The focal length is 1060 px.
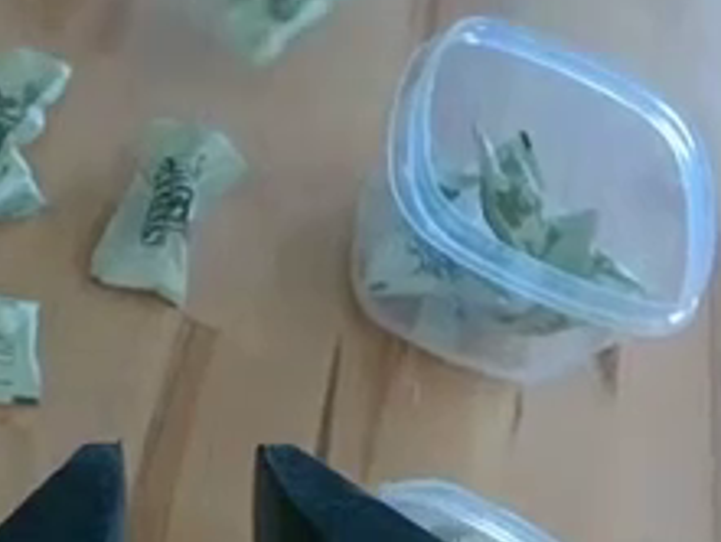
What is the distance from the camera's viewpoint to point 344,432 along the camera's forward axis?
0.943ft

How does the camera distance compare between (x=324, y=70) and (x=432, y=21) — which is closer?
(x=324, y=70)

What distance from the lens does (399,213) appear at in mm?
273

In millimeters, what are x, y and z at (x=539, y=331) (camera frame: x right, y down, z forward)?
(45, 16, 293)

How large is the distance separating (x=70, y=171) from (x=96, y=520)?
8.79 inches

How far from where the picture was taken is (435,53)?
0.981ft

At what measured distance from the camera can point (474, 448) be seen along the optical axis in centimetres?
30.4

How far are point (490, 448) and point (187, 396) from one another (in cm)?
8.8

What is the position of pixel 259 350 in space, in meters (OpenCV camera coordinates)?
(-0.028, 0.022, 0.289)

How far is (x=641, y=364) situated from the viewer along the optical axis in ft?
1.145

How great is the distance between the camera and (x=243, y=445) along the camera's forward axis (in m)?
0.272

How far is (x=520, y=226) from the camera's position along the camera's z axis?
0.938 feet

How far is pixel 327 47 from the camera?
0.366 meters

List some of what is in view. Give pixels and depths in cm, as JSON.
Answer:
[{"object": "sachet", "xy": [282, 1], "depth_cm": 34.0}]

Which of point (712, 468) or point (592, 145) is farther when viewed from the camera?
point (712, 468)

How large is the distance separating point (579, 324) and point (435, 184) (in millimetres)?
50

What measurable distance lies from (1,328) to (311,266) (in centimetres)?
9.7

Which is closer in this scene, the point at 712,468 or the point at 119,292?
the point at 119,292
